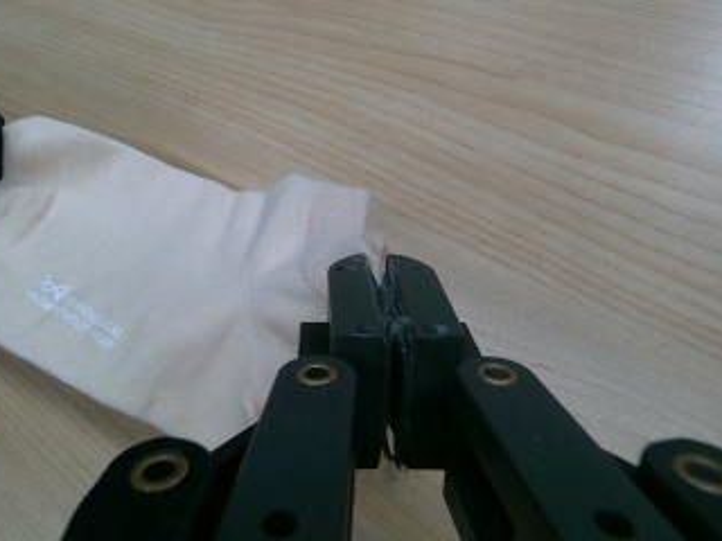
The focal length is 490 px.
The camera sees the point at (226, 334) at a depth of 0.122 m.
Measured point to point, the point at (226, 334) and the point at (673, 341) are 0.129 m apart.
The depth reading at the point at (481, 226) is 0.177 m.
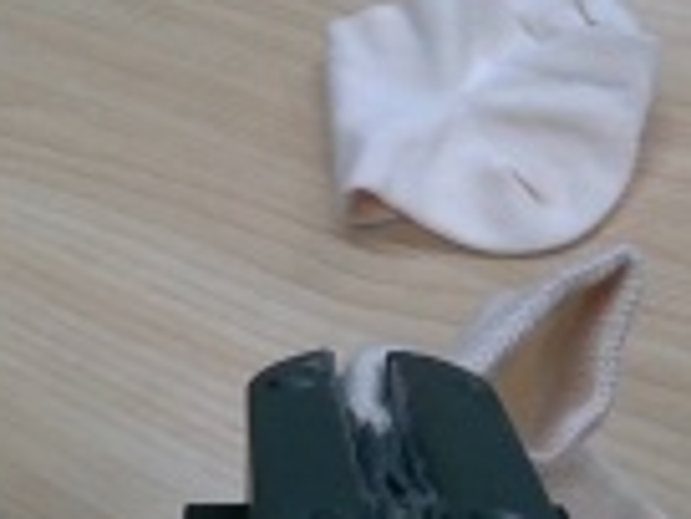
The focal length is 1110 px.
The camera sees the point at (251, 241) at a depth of 0.305 m.
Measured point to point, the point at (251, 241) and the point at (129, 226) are 0.038 m apart.
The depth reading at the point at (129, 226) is 0.317 m.
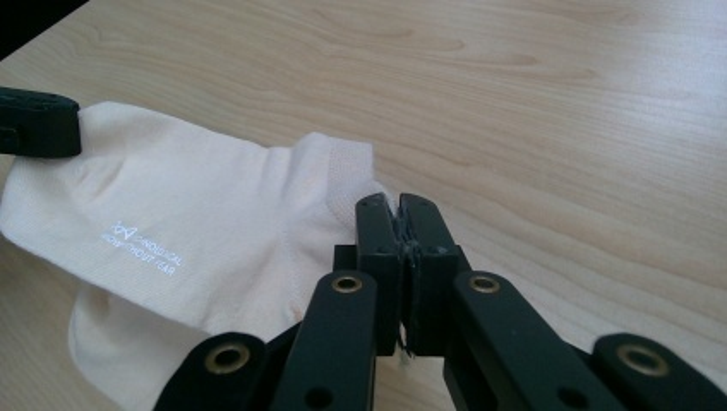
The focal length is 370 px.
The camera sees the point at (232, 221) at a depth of 0.134 m.
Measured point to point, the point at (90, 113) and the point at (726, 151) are 0.304 m apart.
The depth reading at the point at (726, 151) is 0.182 m.
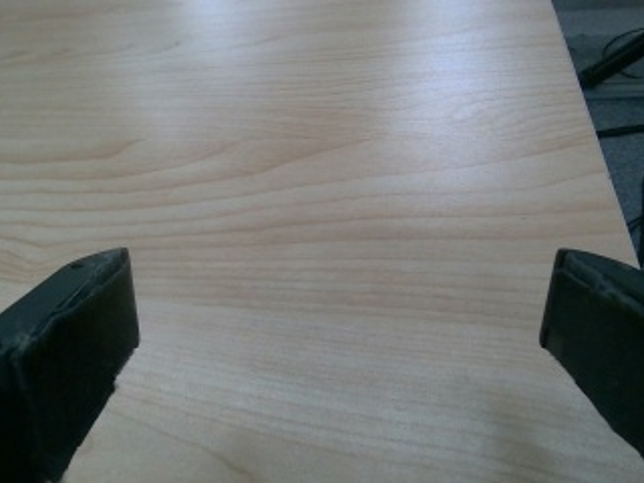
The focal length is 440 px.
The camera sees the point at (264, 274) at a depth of 0.150 m.
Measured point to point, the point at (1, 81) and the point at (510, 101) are 0.301 m apart.
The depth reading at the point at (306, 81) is 0.224 m.
